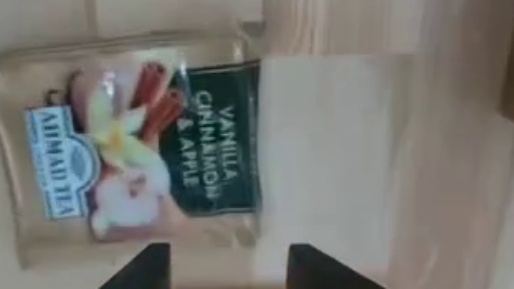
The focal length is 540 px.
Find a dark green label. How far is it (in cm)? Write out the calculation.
Location: (207, 144)
Opposite edges: (208, 69), (210, 214)
Apparent size = sqrt((210 - 208)**2 + (214 - 69)**2) = 145 px
Actual size ~ 4.2 cm
Distance from the camera = focal length * actual size / apparent size = 540 * 4.2 / 145 = 15.6 cm
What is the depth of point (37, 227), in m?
0.159
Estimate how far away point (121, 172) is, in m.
0.153
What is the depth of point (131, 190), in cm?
15.6
